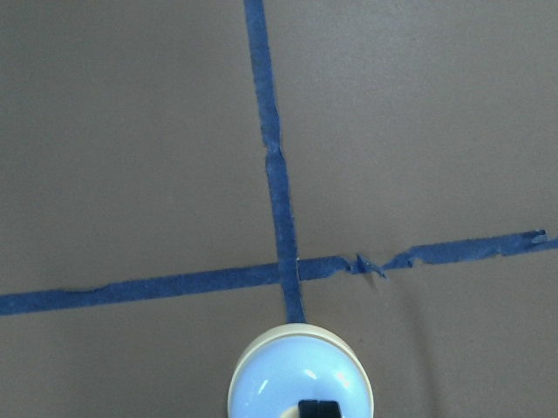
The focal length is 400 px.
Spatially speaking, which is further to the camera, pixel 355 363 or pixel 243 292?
pixel 243 292

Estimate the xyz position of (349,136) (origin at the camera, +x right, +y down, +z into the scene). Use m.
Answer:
(0.034, -0.035, 0.200)

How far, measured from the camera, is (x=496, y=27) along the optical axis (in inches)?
8.06

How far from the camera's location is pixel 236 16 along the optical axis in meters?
0.207

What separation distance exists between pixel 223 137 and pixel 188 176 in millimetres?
26

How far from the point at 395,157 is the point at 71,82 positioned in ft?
0.548

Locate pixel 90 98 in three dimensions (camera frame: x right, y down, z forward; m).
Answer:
(-0.096, -0.055, 0.203)

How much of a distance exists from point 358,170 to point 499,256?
0.079m

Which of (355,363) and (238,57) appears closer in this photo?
(355,363)

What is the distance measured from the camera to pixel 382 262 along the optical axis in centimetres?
19.3

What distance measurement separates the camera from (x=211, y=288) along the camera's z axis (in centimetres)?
19.3

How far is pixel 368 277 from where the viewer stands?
0.193 meters

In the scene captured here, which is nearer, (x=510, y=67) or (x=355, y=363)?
(x=355, y=363)

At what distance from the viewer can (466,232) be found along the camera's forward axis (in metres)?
0.194

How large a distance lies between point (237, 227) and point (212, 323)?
0.154 feet

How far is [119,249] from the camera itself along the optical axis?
0.196 meters

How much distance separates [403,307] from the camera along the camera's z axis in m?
0.191

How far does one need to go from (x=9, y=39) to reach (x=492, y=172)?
25.4 cm

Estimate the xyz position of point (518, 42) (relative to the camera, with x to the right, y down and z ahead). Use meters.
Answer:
(0.121, -0.084, 0.204)

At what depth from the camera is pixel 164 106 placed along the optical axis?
0.202 metres

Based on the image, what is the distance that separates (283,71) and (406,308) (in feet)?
0.430
